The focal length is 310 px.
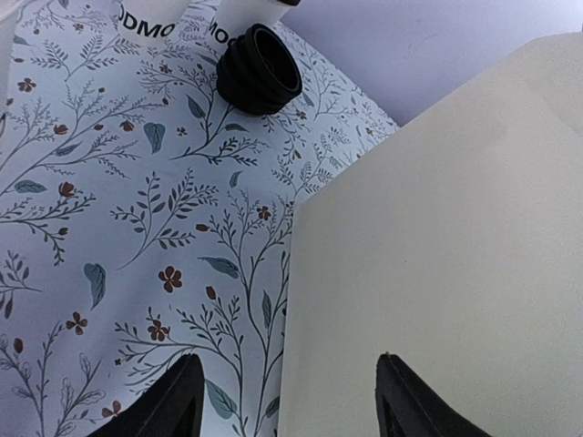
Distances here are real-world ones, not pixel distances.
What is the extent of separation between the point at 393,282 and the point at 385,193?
6.4 centimetres

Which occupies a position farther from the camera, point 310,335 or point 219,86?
point 219,86

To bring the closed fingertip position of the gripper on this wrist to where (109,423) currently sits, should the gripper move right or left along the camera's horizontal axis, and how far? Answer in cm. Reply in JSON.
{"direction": "left", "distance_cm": 4.1}

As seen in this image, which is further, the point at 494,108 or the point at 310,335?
the point at 310,335

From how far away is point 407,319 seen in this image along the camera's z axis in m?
0.149

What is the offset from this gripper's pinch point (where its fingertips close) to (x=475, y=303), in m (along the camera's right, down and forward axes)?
(0.085, -0.011, 0.027)

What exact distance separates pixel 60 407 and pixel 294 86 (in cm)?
34.1

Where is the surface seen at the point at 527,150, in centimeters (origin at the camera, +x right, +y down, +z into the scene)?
(12.3, -3.3, 12.5)

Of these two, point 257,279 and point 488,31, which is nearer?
point 257,279

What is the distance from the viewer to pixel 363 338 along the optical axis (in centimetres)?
16.8

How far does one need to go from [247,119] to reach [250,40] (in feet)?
0.283

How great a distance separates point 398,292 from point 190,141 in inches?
7.99

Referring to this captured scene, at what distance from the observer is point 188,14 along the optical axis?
0.358 m

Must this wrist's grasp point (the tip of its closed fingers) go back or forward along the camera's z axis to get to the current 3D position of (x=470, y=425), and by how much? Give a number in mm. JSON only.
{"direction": "back", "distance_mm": 44}

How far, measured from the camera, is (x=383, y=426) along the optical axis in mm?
82

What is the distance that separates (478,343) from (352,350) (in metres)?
0.078

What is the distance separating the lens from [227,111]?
30.4cm

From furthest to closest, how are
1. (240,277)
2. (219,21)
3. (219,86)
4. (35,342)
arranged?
(219,21) > (219,86) > (240,277) > (35,342)

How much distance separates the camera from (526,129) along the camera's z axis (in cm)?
12.9

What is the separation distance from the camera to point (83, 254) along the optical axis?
0.160m

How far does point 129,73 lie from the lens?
0.247 metres

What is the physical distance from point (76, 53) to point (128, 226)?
0.616 feet

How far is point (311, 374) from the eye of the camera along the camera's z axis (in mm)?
183

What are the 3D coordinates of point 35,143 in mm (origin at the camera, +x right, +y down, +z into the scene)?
(-179, -50, 166)

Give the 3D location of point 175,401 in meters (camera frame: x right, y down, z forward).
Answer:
(-0.031, 0.051, 0.070)

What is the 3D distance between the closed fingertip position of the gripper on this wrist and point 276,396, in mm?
122

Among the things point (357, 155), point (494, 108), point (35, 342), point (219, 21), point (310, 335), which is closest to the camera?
point (35, 342)
